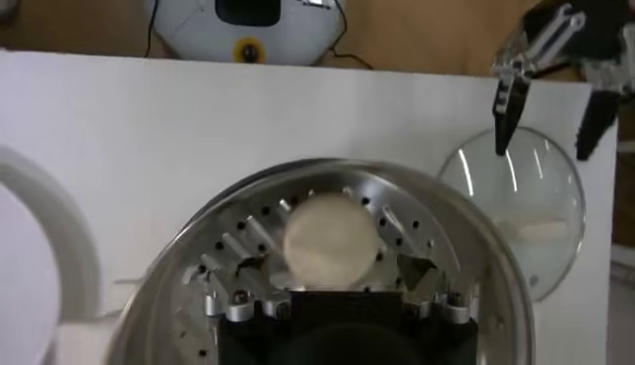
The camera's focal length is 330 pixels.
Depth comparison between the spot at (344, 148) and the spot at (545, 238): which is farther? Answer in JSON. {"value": "spot at (545, 238)"}
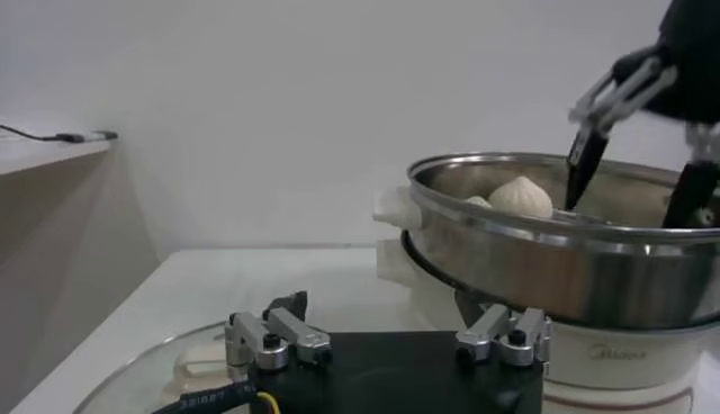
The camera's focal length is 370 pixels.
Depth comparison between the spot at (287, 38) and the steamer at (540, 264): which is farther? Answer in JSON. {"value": "spot at (287, 38)"}
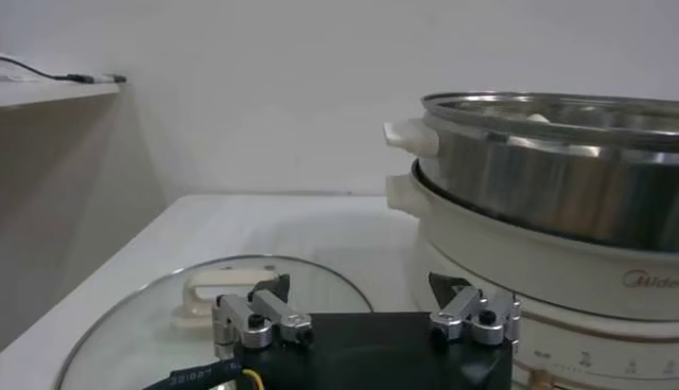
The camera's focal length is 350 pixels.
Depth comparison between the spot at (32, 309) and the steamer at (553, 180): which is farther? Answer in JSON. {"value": "spot at (32, 309)"}
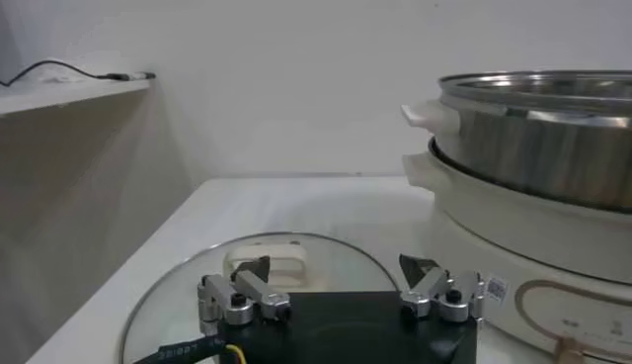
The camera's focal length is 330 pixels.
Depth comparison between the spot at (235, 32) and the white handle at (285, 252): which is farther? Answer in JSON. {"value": "spot at (235, 32)"}
